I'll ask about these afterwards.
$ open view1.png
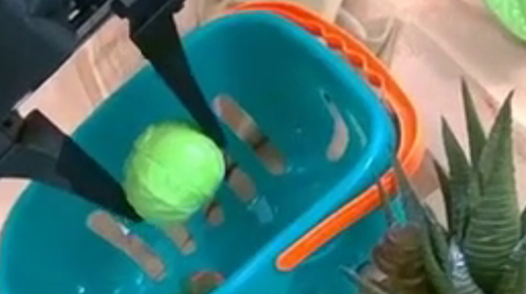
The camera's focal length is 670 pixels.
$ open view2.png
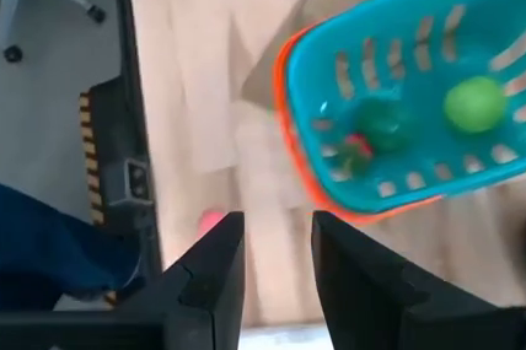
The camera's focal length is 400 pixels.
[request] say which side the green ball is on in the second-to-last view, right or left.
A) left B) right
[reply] A
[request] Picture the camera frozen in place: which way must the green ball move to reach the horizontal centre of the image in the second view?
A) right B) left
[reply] B
